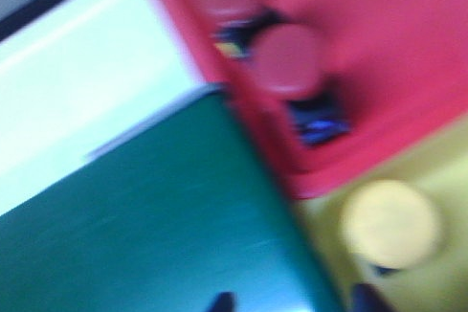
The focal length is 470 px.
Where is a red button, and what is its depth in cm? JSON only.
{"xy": [286, 56], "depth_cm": 22.2}
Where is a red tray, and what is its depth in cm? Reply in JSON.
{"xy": [420, 50], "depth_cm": 29.1}
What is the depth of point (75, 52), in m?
0.351
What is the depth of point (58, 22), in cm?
35.9
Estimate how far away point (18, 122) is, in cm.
34.9
